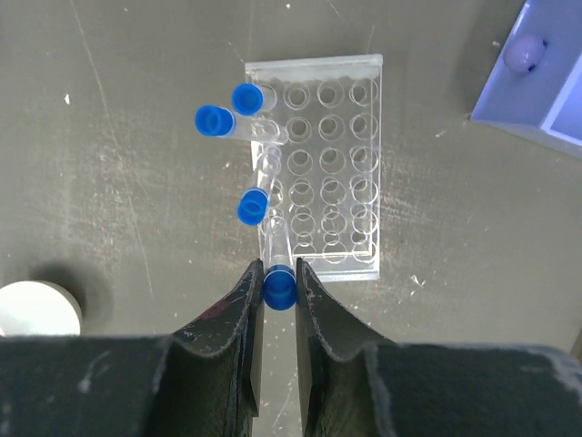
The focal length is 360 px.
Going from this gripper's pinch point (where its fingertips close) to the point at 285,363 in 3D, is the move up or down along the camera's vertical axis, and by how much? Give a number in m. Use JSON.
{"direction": "down", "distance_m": 0.096}

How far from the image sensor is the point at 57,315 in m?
0.261

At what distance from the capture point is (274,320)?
27.9 centimetres

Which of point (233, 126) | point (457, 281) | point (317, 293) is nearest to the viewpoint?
point (317, 293)

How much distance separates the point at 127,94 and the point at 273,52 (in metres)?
0.099

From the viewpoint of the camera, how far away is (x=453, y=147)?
0.238m

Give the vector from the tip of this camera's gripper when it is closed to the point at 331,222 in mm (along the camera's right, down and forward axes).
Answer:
(33, -19, 105)

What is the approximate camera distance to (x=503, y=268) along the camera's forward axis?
0.262 metres

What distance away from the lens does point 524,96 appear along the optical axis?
0.183 meters

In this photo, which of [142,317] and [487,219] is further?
[142,317]

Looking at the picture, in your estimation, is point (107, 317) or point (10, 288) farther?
point (107, 317)

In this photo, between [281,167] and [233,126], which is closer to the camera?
[233,126]

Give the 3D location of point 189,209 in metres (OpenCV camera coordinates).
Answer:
(-0.072, -0.008, 0.254)

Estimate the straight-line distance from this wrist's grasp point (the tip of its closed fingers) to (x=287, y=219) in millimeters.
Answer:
104

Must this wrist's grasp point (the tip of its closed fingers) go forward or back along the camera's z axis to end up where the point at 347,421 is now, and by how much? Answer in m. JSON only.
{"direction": "back", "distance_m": 0.102}

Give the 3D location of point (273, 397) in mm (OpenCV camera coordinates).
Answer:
(-15, 149, 300)

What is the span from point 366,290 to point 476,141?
0.129m

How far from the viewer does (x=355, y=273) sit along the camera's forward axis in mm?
262

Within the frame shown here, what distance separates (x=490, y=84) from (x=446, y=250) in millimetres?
115

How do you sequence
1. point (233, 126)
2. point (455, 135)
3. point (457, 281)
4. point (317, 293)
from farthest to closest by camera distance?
point (457, 281) → point (455, 135) → point (233, 126) → point (317, 293)

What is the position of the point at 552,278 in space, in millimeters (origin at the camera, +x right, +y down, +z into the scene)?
(195, 42, 263)

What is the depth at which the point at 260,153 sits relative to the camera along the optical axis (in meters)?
0.239

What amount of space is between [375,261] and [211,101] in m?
0.160

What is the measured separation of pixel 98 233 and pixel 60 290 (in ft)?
0.157

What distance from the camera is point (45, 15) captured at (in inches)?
8.67

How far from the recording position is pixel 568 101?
0.743ft

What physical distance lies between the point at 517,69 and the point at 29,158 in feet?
1.021
